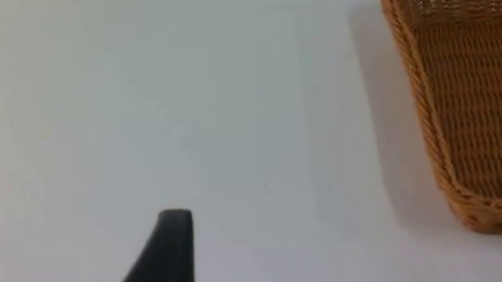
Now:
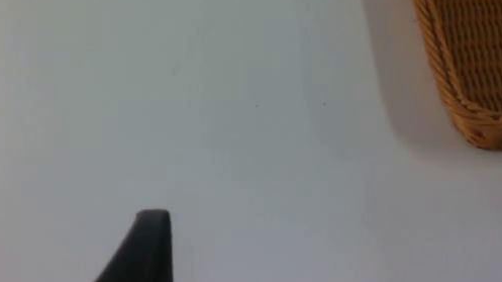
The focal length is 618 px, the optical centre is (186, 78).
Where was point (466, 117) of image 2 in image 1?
[460, 202]
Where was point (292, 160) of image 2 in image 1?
[297, 236]
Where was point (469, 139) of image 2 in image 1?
[465, 223]
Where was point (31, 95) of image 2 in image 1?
[55, 165]
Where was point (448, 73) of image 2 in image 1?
[444, 160]
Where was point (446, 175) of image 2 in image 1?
[443, 257]
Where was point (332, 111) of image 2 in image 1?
[336, 191]
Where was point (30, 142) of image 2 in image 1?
[52, 209]
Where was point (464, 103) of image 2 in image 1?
[457, 189]
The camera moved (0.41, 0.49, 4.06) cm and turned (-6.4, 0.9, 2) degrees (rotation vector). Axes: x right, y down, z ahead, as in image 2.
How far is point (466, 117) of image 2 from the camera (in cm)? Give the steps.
Match in image 1: (460, 202)
Lens distortion: small
Corrected for the turn = (460, 202) rotated by (6.4, -0.9, -2) degrees = (447, 122)
Parallax in x = 447 − 466 = -19 px
Pixels from centre = 447 − 186 = 261 px
Depth = (focal length × move right − pixels from centre × move ahead) / parallax = (618 × 0.41 − 261 × 4.06) / (-19) = (253.38 − 1059.66) / (-19) = -806.28 / (-19) = 42.4 cm
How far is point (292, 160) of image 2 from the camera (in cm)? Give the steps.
Match in image 1: (297, 236)
Lens distortion: small
Corrected for the turn = (297, 236) rotated by (6.4, -0.9, -2) degrees = (289, 160)
Parallax in x = 289 − 292 = -3 px, too small to triangulate
Depth ≈ 45.6 cm
